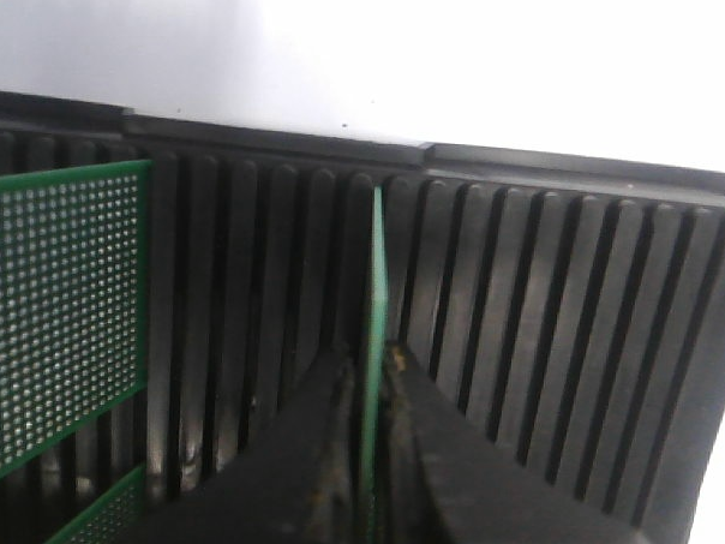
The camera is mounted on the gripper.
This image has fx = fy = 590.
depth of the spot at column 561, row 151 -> That's 0.174 m.
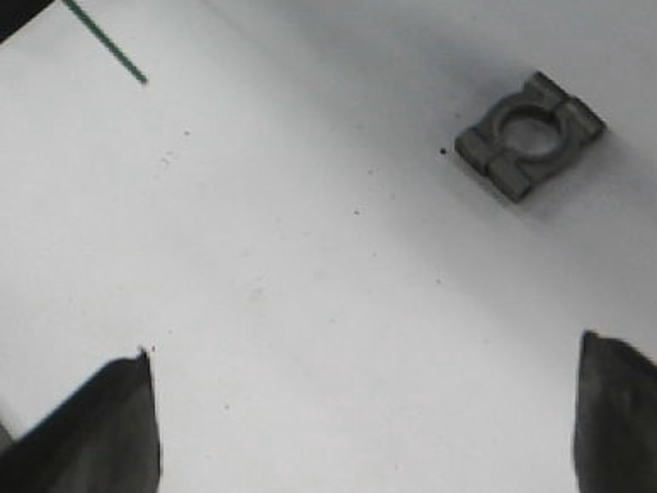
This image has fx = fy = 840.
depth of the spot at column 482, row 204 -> That's 0.358 m.
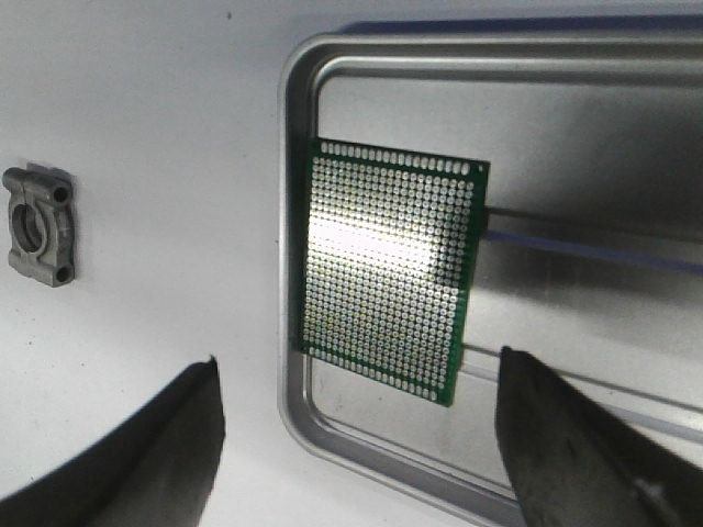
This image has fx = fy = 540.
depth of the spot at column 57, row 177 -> That's 0.260 m.
